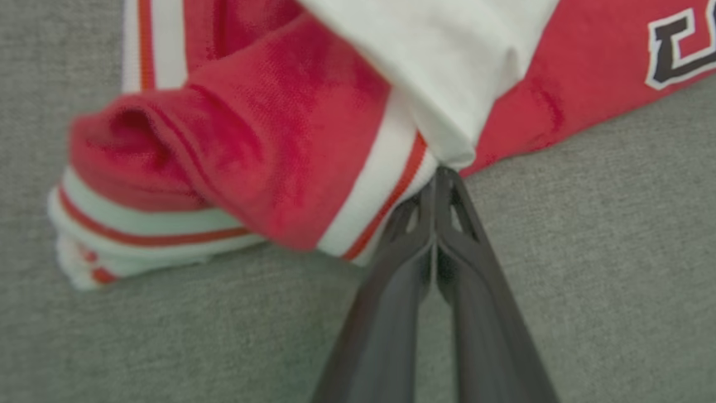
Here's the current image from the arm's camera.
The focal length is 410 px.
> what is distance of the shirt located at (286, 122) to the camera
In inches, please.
Approximately 3.4 in.
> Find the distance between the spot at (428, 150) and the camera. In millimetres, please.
Looks like 95 mm.
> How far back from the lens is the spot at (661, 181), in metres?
0.124 m or so.
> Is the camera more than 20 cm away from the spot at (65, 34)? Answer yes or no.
no
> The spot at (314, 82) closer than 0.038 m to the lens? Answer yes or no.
no
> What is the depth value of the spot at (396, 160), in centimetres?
About 9.2 cm.
